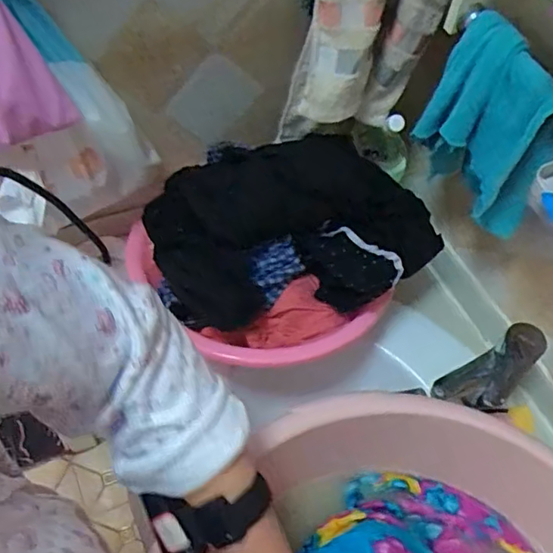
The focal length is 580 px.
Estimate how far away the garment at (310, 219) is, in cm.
68.1
